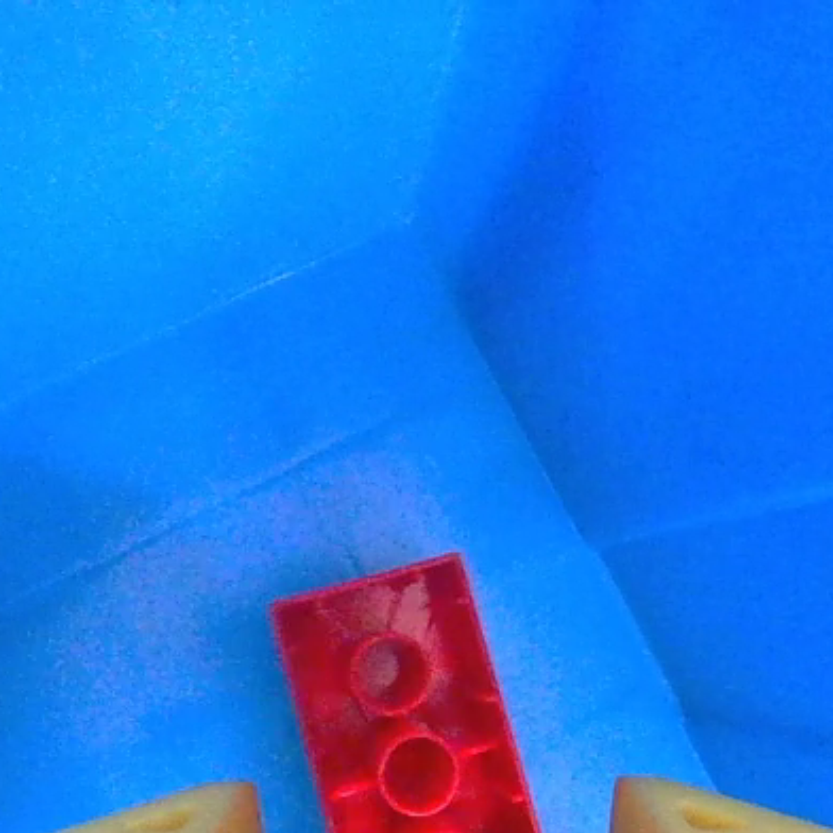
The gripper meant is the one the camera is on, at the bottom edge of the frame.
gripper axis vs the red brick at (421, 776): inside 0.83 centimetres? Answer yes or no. no
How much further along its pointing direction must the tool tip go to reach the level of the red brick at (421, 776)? The red brick at (421, 776): 0.029 metres.
